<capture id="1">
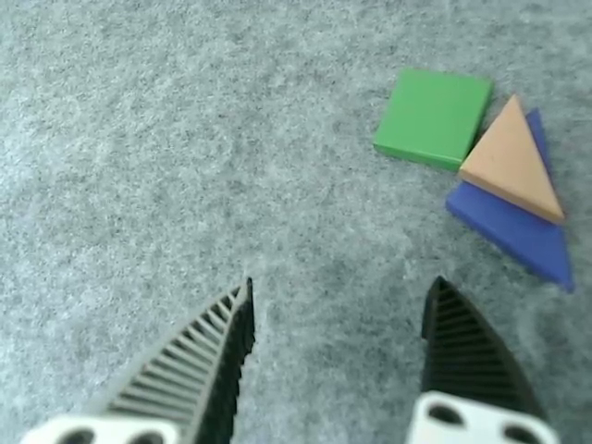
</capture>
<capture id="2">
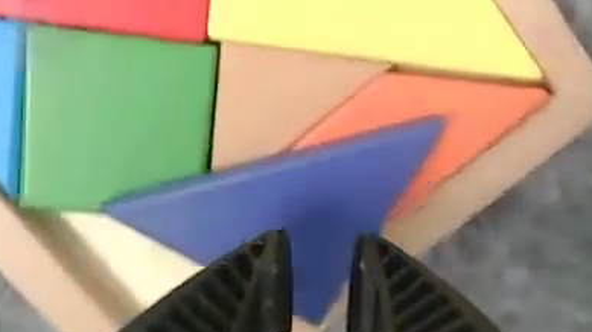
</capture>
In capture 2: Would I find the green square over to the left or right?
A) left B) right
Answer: A
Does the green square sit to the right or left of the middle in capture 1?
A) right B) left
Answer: A
